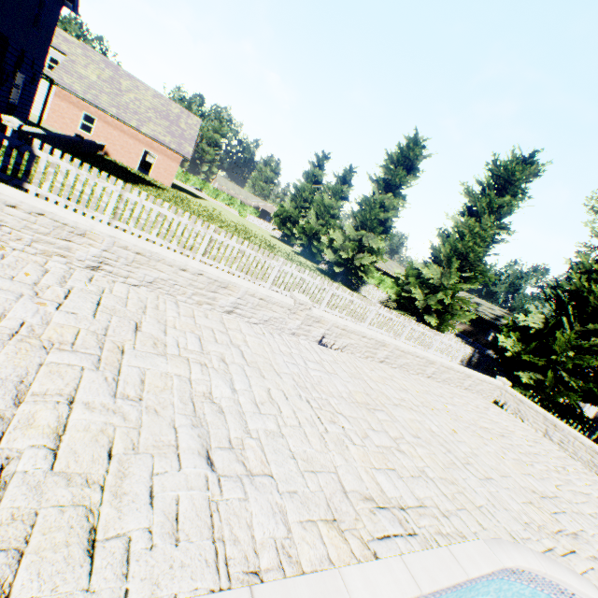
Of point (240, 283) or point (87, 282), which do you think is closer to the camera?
point (87, 282)

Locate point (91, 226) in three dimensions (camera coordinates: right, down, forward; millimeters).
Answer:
(-3338, -1163, 4801)

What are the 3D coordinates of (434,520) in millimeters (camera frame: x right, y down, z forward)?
(1671, 2747, 3701)

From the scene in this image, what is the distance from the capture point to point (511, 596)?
4.02 m

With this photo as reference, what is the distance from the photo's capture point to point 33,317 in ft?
11.3

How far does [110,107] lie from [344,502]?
34028 mm

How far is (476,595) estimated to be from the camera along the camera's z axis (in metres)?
3.81

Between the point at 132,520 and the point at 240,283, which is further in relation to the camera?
the point at 240,283

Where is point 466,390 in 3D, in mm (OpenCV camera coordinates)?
(6534, 3549, 11648)

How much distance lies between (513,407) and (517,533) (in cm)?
955

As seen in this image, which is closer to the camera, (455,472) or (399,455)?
(399,455)

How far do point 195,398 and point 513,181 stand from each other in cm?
1950

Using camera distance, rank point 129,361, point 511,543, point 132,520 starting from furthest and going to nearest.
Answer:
point 511,543, point 129,361, point 132,520

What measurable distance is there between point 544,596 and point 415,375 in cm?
611

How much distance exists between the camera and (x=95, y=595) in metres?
1.67

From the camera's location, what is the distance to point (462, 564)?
10.5 feet

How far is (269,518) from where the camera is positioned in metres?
2.63

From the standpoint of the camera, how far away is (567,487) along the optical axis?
290 inches

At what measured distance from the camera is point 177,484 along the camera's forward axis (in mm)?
2492

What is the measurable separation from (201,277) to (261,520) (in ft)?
14.2

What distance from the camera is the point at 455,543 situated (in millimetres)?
3469

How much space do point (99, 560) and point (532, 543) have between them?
559 centimetres

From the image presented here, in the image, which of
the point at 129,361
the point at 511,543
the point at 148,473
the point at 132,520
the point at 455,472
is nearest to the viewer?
the point at 132,520
